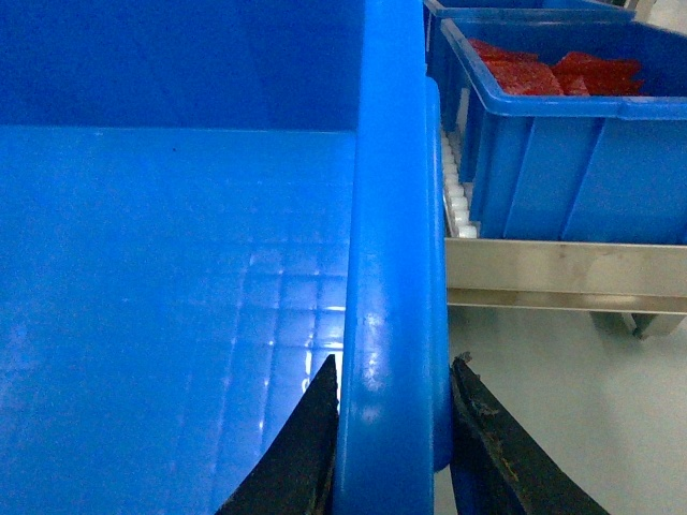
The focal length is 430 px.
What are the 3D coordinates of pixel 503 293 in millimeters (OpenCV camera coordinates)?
(185, 35, 532)

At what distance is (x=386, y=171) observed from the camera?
3.60 inches

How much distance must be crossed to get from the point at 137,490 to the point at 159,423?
31 mm

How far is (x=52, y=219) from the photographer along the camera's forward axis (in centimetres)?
27.5

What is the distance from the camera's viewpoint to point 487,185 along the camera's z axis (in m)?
0.458

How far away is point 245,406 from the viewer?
22.1 cm

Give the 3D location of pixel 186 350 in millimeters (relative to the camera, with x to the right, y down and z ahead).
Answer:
(-92, 47, 235)

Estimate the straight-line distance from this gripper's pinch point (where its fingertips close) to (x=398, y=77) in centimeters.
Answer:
6.8

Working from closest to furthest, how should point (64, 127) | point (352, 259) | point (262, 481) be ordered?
1. point (262, 481)
2. point (352, 259)
3. point (64, 127)

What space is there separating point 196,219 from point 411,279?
21.9 cm

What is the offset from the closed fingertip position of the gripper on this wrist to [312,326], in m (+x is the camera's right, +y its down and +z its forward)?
(-0.032, 0.012, 0.142)

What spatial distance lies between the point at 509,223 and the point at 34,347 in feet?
1.423

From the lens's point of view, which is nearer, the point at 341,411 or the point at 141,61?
the point at 341,411

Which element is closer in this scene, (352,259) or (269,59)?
(352,259)

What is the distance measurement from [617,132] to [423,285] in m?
0.403

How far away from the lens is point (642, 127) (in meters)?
0.385

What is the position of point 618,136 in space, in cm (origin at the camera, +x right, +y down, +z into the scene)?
(24.3, -11.8, 39.4)

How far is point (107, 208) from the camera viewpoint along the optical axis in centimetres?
27.6

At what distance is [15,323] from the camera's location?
24.5 centimetres

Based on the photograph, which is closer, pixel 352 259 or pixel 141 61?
pixel 352 259

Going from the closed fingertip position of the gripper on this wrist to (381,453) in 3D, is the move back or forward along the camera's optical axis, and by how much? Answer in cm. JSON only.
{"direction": "back", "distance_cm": 3.0}

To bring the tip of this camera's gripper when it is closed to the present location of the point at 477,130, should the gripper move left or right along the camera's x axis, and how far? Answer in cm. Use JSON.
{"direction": "right", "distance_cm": 12.6}

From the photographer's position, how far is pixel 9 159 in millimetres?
291

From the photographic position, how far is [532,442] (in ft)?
0.228

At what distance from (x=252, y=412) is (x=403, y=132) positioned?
17.4 cm

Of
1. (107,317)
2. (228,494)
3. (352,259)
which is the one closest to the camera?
(352,259)

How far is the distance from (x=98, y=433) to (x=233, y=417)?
7.0cm
